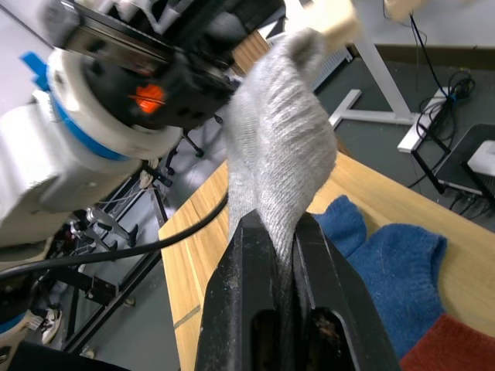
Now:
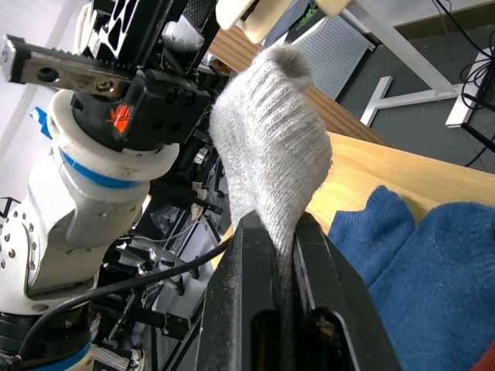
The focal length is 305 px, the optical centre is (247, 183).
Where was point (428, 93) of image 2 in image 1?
[388, 115]
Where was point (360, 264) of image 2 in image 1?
hidden
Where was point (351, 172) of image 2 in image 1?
hidden
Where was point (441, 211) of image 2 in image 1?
[391, 229]
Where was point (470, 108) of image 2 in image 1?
[421, 138]
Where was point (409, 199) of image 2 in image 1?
[365, 212]
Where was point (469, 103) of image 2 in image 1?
[421, 133]
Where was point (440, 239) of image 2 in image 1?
[386, 254]
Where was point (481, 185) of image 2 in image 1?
[429, 213]
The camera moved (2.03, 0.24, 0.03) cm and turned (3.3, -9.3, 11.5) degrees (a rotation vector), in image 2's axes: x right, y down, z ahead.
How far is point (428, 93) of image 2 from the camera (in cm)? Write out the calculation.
In image 1: (388, 115)
Lens distortion: small
Corrected for the turn = (388, 115) rotated by (-3.3, 9.3, -11.5) degrees = (434, 94)
Shift in x = 434 − 428 = 6 px, too small to triangulate
Estimated depth ≈ 100.0 cm
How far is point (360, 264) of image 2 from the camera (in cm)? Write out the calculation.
In image 1: hidden, so can't triangulate
Estimated depth ≈ 27.6 cm
